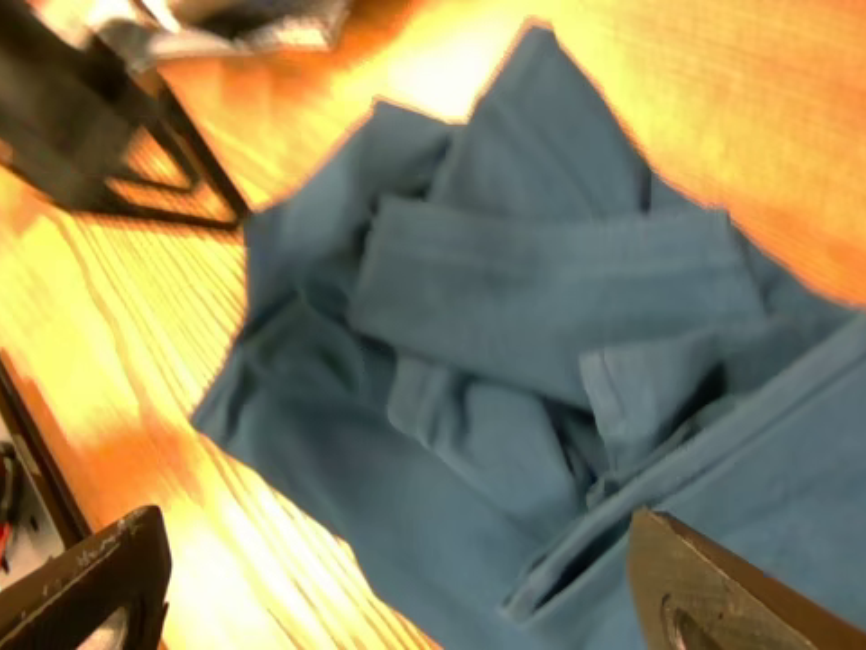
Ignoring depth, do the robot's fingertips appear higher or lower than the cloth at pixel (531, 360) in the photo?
lower

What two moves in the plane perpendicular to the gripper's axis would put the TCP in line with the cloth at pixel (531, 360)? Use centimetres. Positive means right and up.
[5.3, -5.3]

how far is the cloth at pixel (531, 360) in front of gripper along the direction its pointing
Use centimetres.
16.1

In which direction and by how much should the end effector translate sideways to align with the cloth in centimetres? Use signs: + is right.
5.3

